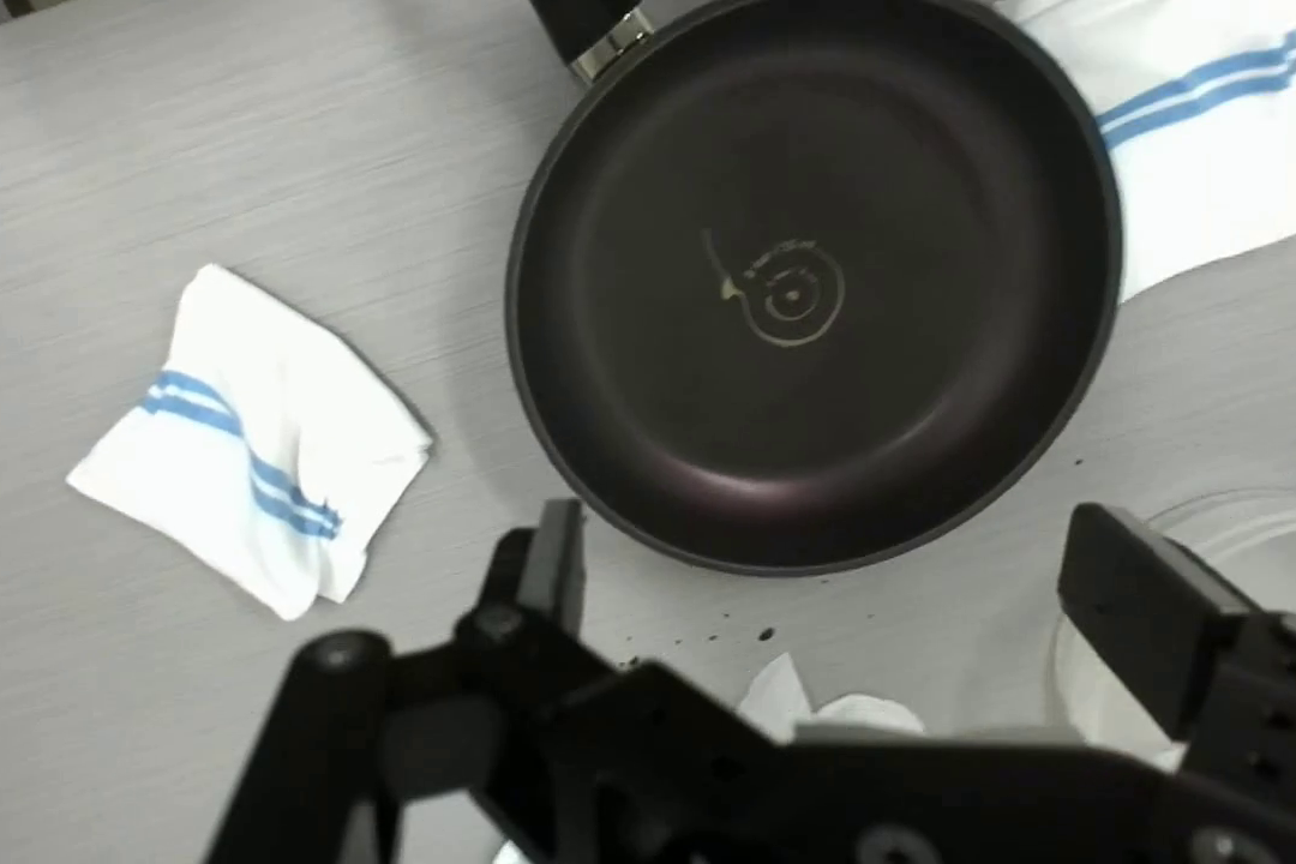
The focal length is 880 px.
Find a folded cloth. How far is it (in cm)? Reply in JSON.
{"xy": [270, 444], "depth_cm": 46.3}
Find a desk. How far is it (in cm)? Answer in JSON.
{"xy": [65, 672], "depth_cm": 56.3}
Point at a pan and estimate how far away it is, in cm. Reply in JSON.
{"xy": [821, 395], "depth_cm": 49.9}
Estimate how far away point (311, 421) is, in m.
0.472
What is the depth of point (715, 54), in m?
0.417
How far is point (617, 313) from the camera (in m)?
0.478
